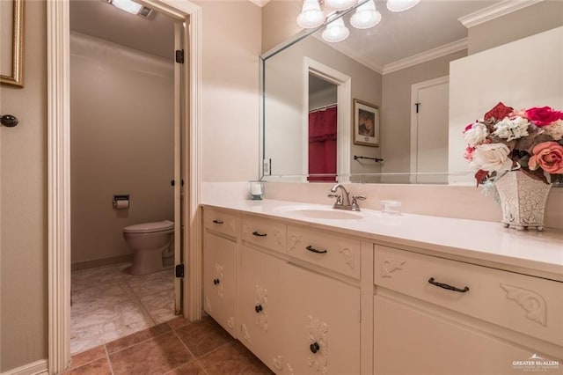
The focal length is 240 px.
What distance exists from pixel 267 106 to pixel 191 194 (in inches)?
36.9

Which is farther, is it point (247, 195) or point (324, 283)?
point (247, 195)

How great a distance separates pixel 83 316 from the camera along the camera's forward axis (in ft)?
5.50

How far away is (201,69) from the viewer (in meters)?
1.66

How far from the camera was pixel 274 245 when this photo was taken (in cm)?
109

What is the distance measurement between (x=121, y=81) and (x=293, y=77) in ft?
6.61

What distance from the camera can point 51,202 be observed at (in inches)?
46.7

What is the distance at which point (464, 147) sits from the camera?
104cm

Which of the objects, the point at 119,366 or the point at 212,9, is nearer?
the point at 119,366

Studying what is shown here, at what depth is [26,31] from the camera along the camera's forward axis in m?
1.12

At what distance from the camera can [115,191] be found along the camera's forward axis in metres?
2.66

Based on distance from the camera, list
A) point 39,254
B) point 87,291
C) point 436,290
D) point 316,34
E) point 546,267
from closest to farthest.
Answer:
point 546,267
point 436,290
point 39,254
point 316,34
point 87,291

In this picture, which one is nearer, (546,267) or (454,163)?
(546,267)

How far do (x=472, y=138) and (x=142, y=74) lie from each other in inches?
126

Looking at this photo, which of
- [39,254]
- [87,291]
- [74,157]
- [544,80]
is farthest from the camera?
[74,157]

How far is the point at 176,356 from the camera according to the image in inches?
51.8

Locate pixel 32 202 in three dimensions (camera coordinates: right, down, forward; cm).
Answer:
(-117, 7, 116)

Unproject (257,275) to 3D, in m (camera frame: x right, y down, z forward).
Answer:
(-0.12, 0.43, 1.19)

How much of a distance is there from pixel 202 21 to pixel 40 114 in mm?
1120

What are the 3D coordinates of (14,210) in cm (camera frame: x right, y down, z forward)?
(-122, 11, 112)

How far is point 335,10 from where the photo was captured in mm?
1514

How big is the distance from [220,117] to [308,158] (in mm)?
697

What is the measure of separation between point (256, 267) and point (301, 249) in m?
0.33
